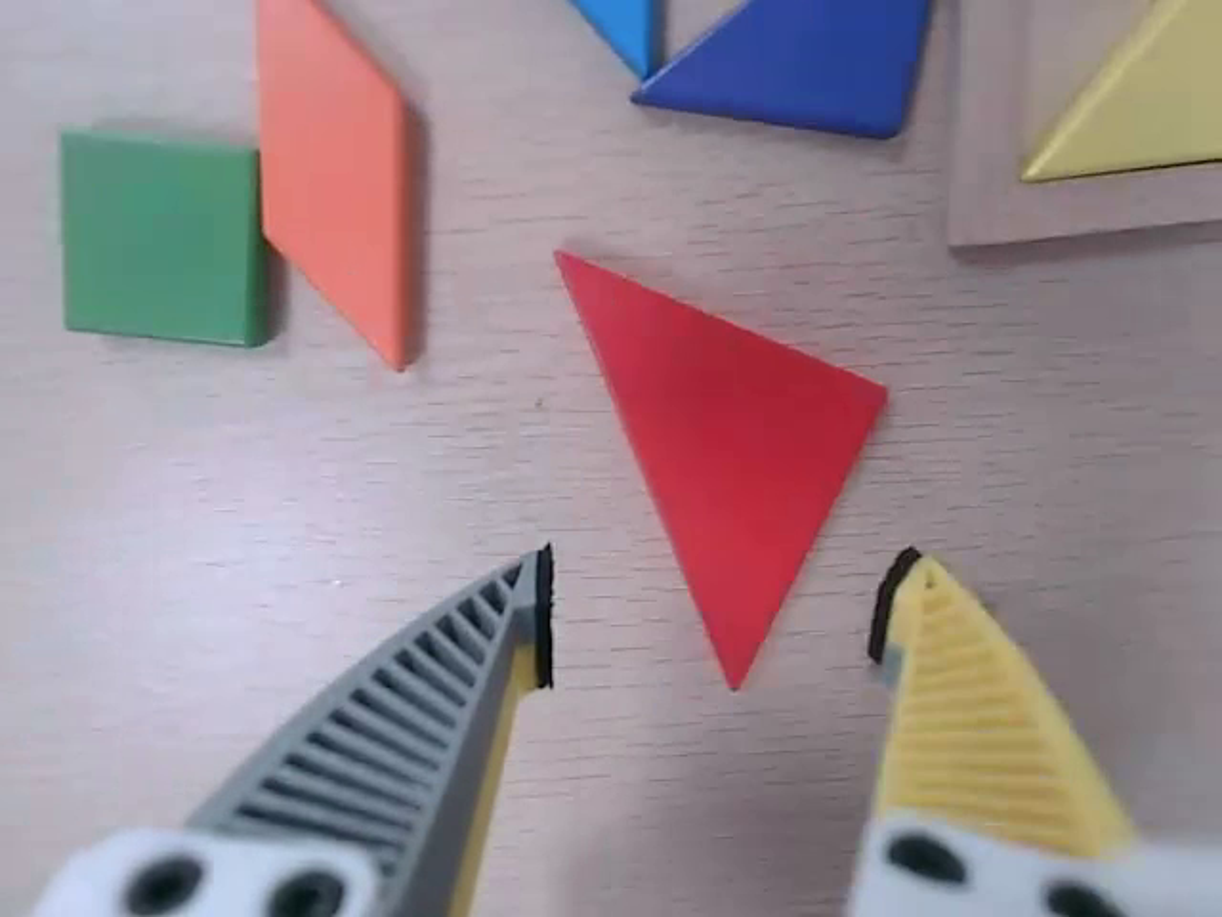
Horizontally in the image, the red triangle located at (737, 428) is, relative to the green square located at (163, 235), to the right.
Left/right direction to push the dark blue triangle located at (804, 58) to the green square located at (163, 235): left.
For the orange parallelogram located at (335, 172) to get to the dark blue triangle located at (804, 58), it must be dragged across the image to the right.
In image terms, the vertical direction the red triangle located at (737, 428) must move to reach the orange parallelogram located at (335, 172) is up.
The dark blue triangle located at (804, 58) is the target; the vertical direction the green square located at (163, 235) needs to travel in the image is up.
